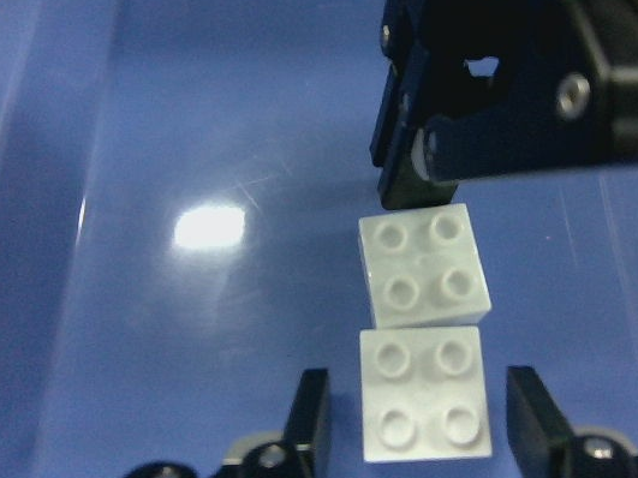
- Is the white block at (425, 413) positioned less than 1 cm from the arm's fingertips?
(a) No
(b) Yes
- (a)
